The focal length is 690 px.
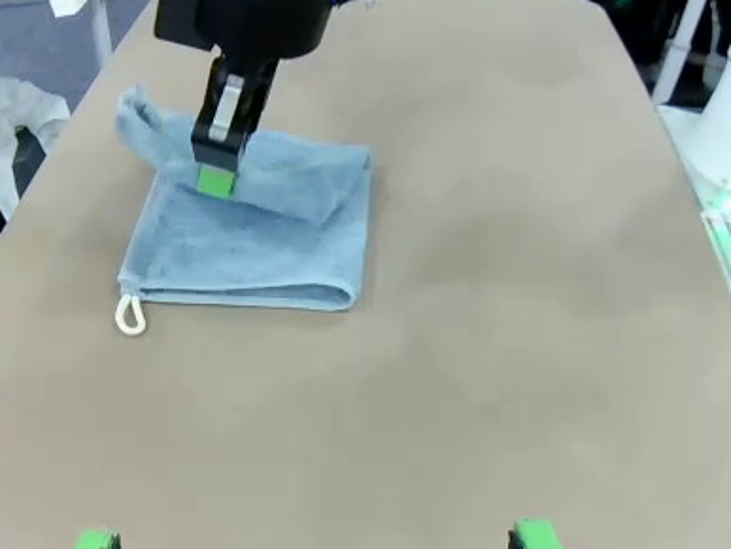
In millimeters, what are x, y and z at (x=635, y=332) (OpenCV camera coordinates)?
(202, 40, 484)

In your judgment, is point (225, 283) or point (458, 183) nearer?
point (225, 283)

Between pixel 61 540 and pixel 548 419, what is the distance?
0.31m

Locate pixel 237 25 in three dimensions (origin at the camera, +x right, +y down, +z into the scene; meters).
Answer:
(-0.064, -0.130, 0.334)

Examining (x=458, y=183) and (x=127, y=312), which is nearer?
(x=127, y=312)

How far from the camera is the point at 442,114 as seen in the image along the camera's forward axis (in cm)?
65.2

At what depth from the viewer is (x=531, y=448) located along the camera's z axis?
410 mm

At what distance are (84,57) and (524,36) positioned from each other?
2.10 meters

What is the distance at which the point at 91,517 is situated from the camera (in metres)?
0.35

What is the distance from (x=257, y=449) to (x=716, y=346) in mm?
355

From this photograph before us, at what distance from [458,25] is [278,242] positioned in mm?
438

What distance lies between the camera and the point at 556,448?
41.2 centimetres

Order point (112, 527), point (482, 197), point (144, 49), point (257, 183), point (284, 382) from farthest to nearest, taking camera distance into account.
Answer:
point (144, 49)
point (482, 197)
point (257, 183)
point (284, 382)
point (112, 527)

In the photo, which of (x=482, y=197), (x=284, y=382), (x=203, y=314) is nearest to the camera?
(x=284, y=382)

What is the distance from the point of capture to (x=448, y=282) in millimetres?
501

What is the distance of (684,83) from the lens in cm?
267.2

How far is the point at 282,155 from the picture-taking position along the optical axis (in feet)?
1.88

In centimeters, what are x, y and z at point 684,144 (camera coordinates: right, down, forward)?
(45.3, -19.4, 89.5)

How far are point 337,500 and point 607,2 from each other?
2897 millimetres

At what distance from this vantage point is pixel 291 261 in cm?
49.8

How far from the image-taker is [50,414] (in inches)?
15.48

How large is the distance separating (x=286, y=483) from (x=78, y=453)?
128 mm

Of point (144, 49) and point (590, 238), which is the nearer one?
point (590, 238)
